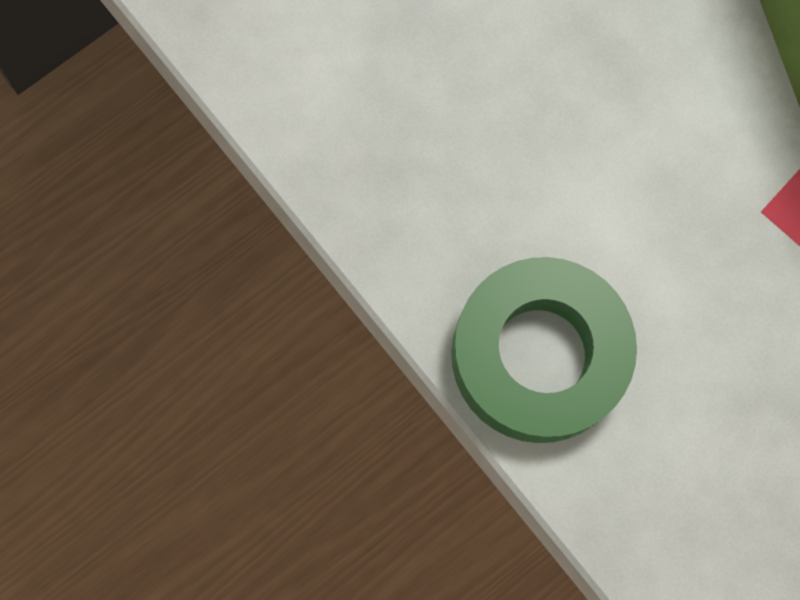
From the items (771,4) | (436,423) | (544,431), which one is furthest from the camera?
(436,423)

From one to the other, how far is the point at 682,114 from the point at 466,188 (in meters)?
0.084

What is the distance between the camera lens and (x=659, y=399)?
51.6 centimetres

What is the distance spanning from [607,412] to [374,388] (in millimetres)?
828

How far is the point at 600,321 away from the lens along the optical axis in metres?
0.501

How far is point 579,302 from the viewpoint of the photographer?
0.502 m

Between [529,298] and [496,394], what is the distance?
3.5 centimetres

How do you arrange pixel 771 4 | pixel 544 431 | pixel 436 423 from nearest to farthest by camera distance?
pixel 544 431, pixel 771 4, pixel 436 423

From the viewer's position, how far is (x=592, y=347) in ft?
1.647

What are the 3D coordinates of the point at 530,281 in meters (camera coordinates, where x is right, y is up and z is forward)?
(0.044, 0.006, 0.503)

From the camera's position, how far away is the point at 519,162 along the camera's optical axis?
532 millimetres

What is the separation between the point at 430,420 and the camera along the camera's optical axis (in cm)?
131.3

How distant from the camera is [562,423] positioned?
0.494 metres

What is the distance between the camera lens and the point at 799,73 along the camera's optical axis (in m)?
0.531

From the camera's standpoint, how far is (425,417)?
1.313m

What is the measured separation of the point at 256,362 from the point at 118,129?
251 mm

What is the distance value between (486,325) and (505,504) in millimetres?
821

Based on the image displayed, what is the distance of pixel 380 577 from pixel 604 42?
2.678 ft

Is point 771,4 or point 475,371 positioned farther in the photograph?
point 771,4

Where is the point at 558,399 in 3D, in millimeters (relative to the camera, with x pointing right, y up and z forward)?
(53, -33, 495)

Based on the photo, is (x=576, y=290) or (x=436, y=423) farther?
(x=436, y=423)

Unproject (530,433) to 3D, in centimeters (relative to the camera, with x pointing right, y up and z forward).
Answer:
(4.3, -4.4, 49.2)

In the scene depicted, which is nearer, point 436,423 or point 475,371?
point 475,371
